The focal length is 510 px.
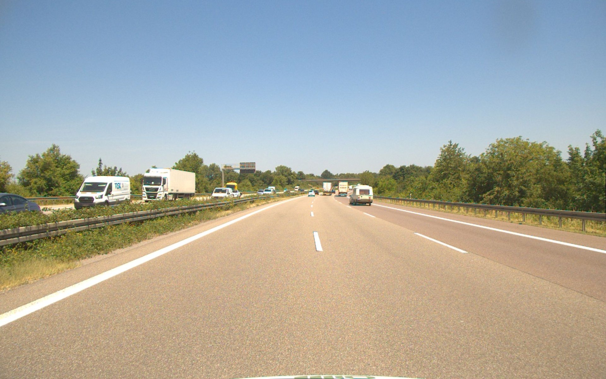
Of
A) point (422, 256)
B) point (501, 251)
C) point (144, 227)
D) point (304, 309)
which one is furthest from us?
point (144, 227)

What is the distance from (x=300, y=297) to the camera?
7.28 metres

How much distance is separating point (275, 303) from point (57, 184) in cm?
5509

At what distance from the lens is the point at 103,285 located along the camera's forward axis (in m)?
8.15

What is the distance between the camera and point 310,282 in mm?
8613

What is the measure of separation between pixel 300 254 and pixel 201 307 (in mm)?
5591

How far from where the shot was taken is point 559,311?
6.61m

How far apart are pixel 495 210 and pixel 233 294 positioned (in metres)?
33.2

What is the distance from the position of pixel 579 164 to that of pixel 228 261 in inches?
1004

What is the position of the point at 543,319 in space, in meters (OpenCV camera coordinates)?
(2.87, 1.54, 6.21)

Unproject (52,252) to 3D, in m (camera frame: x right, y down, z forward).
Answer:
(-5.36, 1.33, 10.67)

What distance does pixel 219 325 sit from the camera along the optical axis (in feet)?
19.1

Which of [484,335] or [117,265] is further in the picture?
[117,265]

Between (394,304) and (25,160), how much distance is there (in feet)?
190

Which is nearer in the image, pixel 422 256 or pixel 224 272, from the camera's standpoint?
pixel 224 272

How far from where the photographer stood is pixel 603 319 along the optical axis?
245 inches

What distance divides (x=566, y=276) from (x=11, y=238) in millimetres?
10832

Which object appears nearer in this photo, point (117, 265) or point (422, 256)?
point (117, 265)

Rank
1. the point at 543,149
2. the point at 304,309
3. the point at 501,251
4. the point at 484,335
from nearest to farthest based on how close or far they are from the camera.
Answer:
the point at 484,335, the point at 304,309, the point at 501,251, the point at 543,149

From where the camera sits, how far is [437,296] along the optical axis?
7.43m

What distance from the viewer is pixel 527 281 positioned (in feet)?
28.9

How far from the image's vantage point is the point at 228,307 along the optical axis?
6617mm

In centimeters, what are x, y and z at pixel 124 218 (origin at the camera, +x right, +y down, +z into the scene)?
(-605, 101, 1679)
